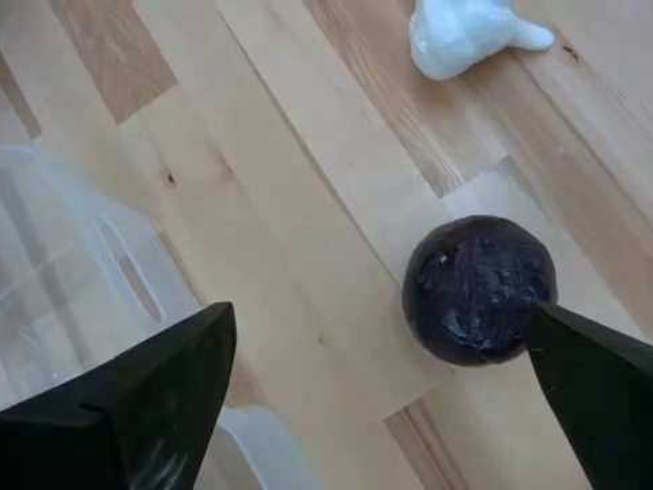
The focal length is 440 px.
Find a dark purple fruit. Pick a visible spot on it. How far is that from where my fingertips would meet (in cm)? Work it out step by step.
Where the fingertips would meet: pixel (382, 324), depth ≈ 10.9 cm
Dark purple fruit: pixel (480, 270), depth ≈ 17.7 cm
Forward = object depth - fingertip depth = 17.7 - 10.9 = 6.8 cm
Right of the fingertips ≈ 4.6 cm
Down from the fingertips ≈ -1.0 cm
Total distance = √(forward² + right² + down²) = √(6.8² + 4.6² + (-1.0)²) = 8.3 cm
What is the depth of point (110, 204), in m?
0.263
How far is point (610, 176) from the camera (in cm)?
22.5
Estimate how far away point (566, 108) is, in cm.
23.2
